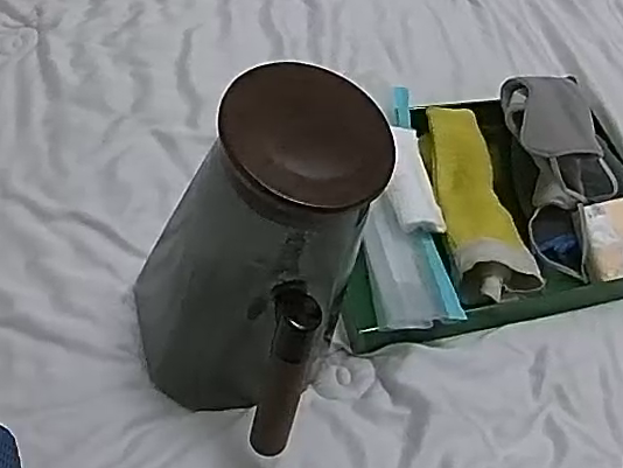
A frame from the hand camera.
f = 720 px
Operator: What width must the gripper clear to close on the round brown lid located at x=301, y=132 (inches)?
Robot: About 3.4 in
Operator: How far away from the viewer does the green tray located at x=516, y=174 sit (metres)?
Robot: About 0.596 m
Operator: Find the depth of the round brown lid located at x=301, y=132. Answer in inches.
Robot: About 13.2 in
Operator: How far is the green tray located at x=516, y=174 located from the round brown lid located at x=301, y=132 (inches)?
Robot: About 12.3 in
